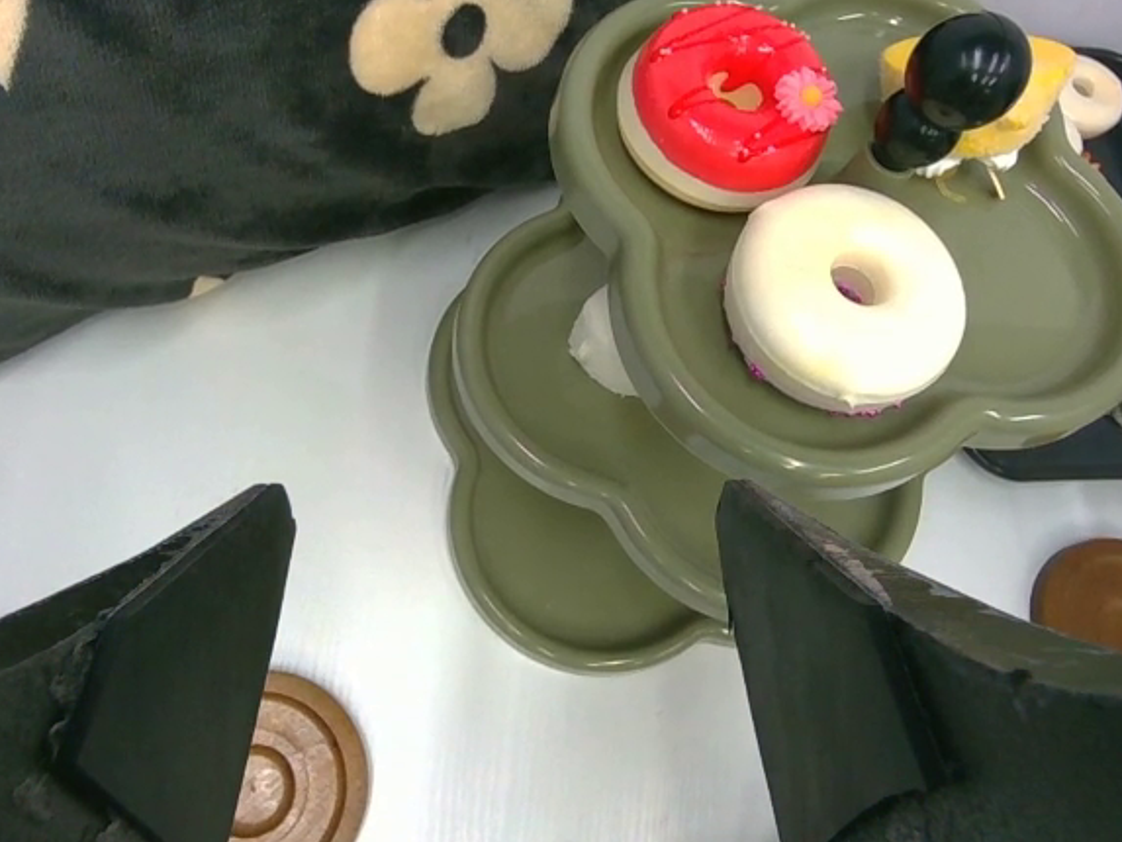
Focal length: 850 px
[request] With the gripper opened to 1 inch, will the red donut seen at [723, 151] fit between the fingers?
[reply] no
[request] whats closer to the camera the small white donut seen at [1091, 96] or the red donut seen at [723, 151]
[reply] the red donut
